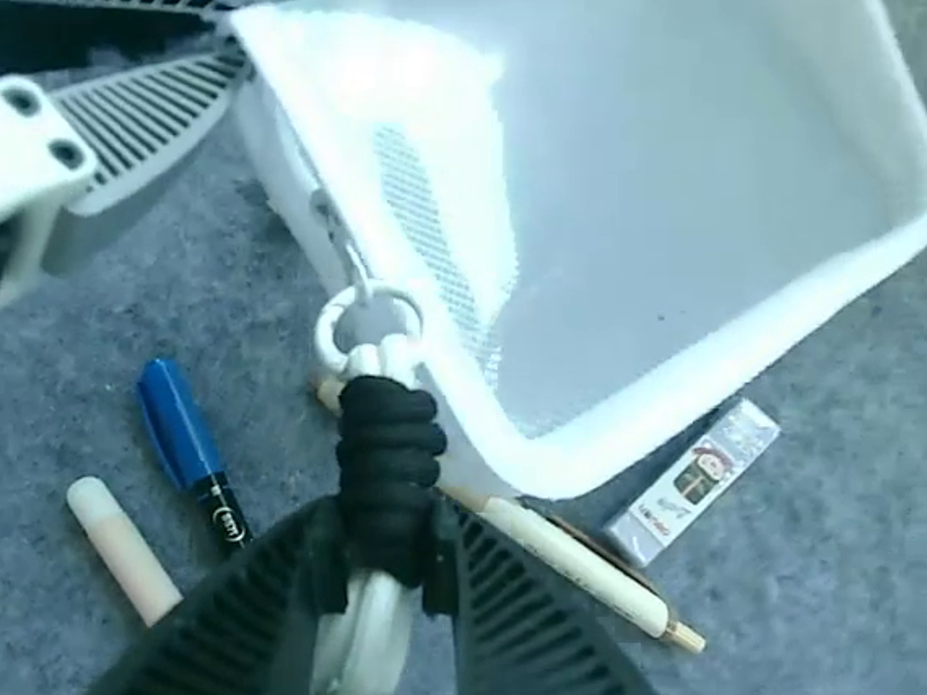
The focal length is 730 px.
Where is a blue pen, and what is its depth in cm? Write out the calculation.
Location: (187, 451)
Edge pixels: (164, 468), (215, 446)
Size in pixels = √((215 − 164)² + (468 − 446)²) = 56 px
True size ≈ 1.6 cm
Distance from the camera = focal length × true size ÷ size in pixels = 730 × 1.6 ÷ 56 = 20.9 cm
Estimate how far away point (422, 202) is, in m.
0.24
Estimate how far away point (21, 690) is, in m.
0.21
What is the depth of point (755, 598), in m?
0.23
